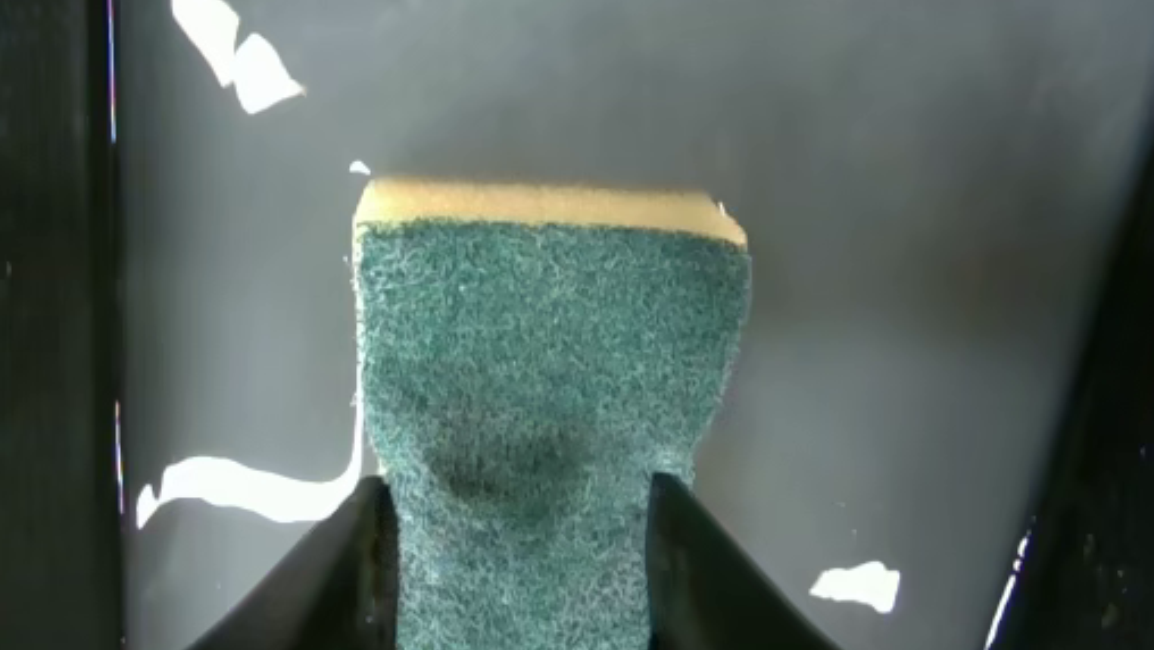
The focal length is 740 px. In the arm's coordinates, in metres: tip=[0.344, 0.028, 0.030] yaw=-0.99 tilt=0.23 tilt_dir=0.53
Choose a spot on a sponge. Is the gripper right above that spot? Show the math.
Sponge: pixel (553, 296)
Spot straight below the gripper: (514, 476)
Error right in the image ~ 0.005 m
Error up in the image ~ 0.027 m
Image right, in the arm's axes = (cos(yaw), sin(yaw)) = (cos(-0.99), sin(-0.99)) = (0.549, -0.836)
Image up, in the arm's axes = (-sin(yaw), cos(yaw)) = (0.836, 0.549)
Move = error right * image right + error up * image up = 0.005 * (0.549, -0.836) + 0.027 * (0.836, 0.549) = (0.025, 0.011) m
New position = tip + move = (0.344, 0.028) + (0.025, 0.011) = (0.369, 0.039) m
Length of the move = sqrt(0.025**2 + 0.011**2) = 0.027 m
Lined up (within 0.02 m)? 0.027 >= 0.02, so no
